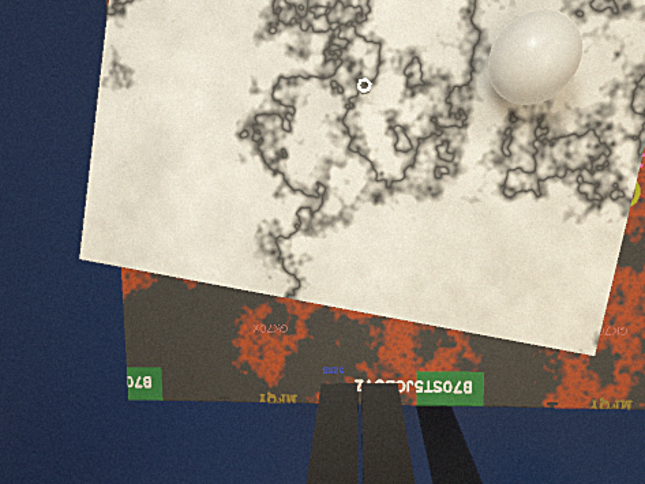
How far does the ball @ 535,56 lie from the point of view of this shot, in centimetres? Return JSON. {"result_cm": 21.6}
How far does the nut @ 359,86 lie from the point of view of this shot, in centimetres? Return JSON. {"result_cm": 28.0}
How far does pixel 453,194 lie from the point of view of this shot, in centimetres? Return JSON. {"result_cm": 27.9}
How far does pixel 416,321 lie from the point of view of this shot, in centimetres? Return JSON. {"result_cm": 28.8}
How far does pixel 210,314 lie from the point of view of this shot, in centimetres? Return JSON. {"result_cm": 31.4}
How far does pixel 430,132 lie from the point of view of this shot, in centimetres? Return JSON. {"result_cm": 27.9}
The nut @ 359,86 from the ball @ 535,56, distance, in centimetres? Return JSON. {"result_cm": 11.9}
